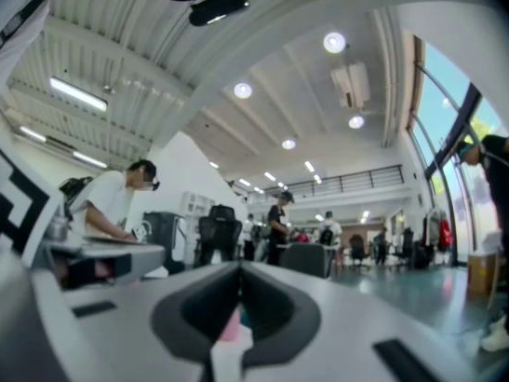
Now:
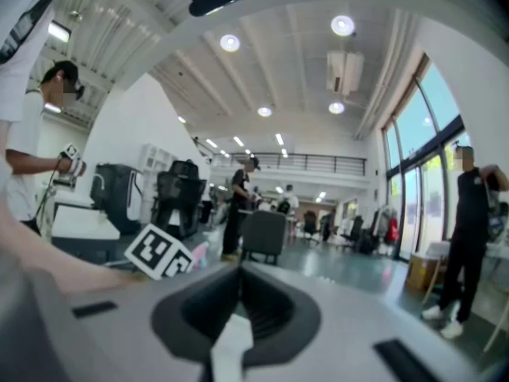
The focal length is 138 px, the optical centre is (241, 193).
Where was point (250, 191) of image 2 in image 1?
[288, 225]
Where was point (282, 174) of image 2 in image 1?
[319, 201]
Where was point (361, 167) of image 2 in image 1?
[398, 174]
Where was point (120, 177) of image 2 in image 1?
[165, 222]
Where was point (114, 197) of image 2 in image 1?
[161, 241]
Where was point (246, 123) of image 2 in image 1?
[273, 158]
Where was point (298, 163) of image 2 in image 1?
[333, 186]
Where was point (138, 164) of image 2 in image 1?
[180, 210]
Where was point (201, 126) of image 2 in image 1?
[233, 168]
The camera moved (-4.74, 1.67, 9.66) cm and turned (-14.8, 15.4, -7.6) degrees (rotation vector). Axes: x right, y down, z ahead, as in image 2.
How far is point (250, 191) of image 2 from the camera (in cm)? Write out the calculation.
Match in image 1: (288, 225)
Lens distortion: small
Without the rotation = (288, 225) rotated by (14.8, -15.4, 7.6) degrees = (246, 191)
Shift in x = 246 - 250 = -4 px, too small to triangulate
Depth ≈ 204.4 cm
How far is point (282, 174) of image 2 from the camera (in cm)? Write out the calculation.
Match in image 1: (319, 201)
Lens distortion: too large to triangulate
Depth ≈ 579.2 cm
